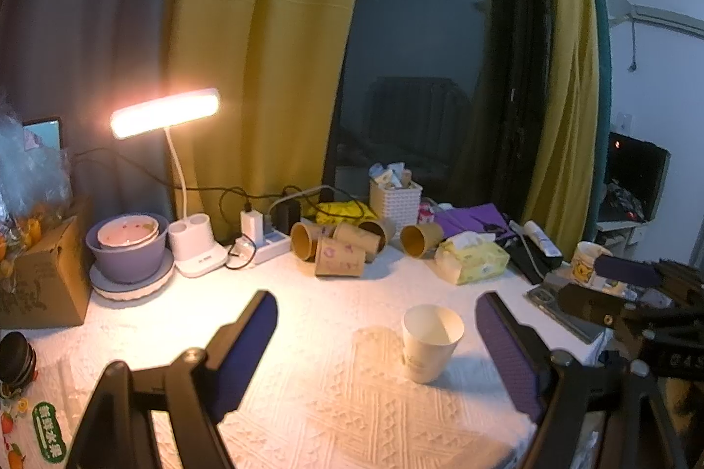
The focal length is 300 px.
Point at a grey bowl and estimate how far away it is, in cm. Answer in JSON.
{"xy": [133, 264], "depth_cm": 34.7}
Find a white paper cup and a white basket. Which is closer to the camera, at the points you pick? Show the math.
White paper cup: at (434, 330), depth: about 34.6 cm
White basket: at (399, 205), depth: about 67.5 cm
Comparison: 34.6 < 67.5
Closer: white paper cup
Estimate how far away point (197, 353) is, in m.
0.075
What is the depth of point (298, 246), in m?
0.578
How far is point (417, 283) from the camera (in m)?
0.528
